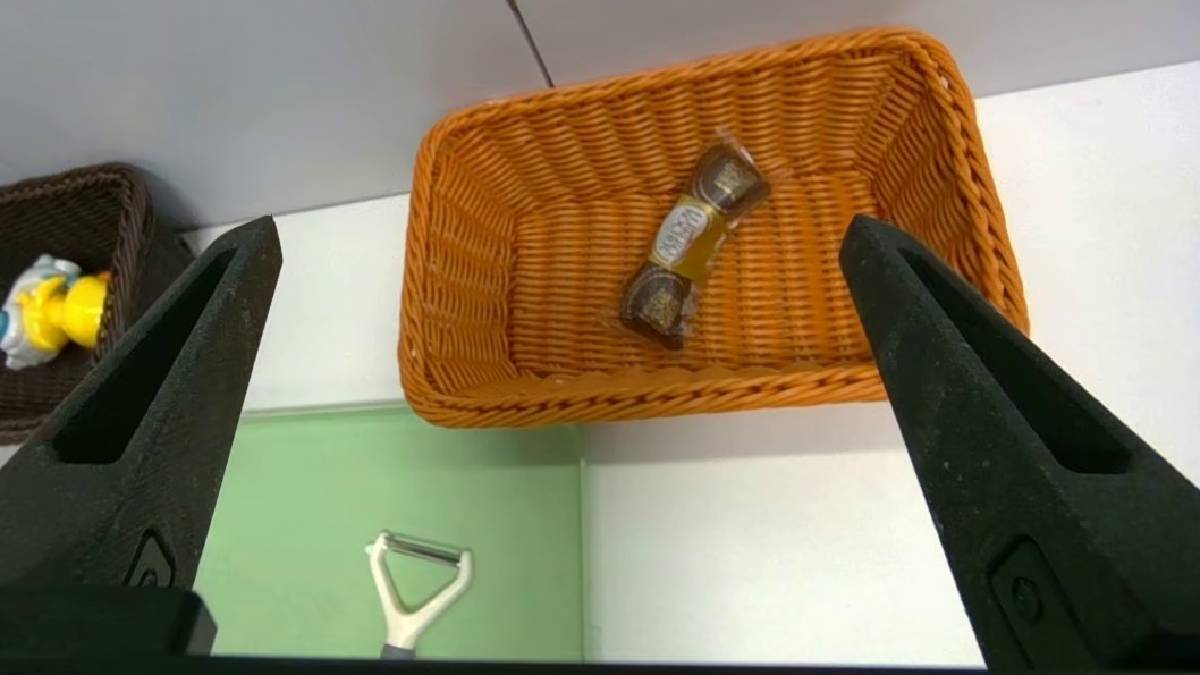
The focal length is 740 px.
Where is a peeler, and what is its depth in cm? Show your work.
Pixel: (405, 622)
Edges: (380, 597), (468, 585)
Apparent size = √((468 - 380)² + (597 - 585)²) = 89 px
True size ≈ 5.4 cm
Depth = focal length × true size / apparent size = 740 × 5.4 / 89 = 44.9 cm
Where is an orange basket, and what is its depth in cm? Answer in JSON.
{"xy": [551, 168], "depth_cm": 47.5}
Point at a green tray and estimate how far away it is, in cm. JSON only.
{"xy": [339, 474], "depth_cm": 48.3}
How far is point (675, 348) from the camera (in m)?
0.426
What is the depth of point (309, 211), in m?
0.587
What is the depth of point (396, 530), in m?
0.455
